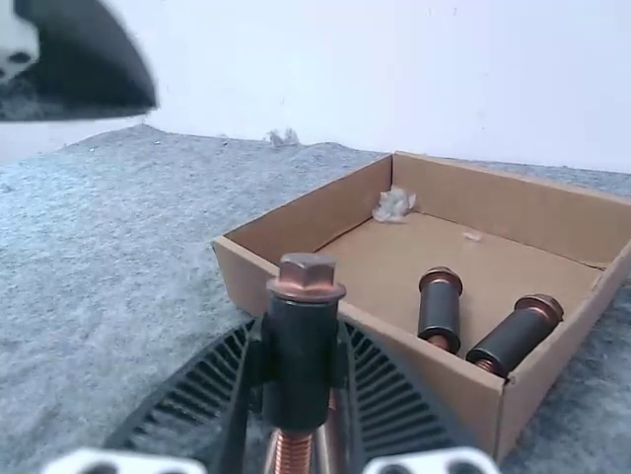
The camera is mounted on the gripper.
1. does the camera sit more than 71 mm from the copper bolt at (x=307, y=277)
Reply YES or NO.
YES
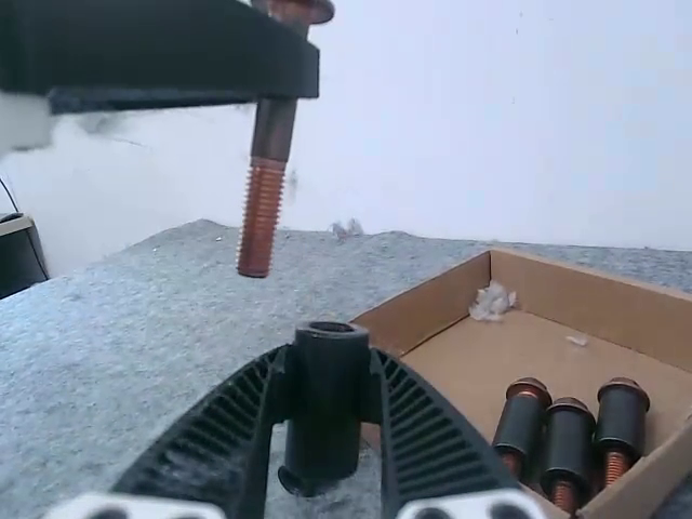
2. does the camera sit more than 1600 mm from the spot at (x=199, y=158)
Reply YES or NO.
NO
